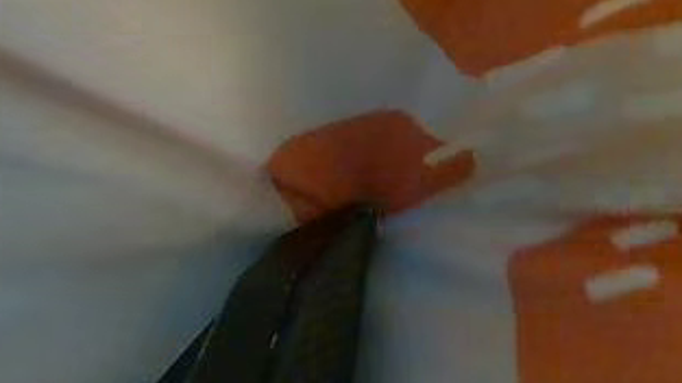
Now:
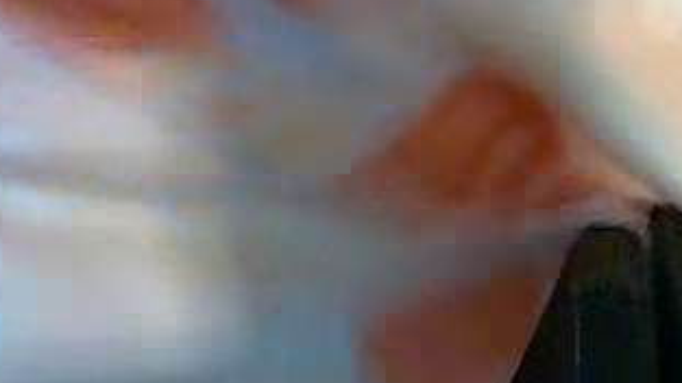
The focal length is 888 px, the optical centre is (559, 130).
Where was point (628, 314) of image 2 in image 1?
on the gripper
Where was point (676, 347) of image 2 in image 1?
on the gripper
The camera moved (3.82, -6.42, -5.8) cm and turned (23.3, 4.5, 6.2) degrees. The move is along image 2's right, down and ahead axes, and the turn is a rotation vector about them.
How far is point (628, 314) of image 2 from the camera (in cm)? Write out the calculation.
Same point in image 1: it moves with the camera, so can't triangulate
Depth by eye ≈ 8.1 cm
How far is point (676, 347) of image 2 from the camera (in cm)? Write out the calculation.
Same point in image 1: it moves with the camera, so can't triangulate
Depth by eye ≈ 8.0 cm
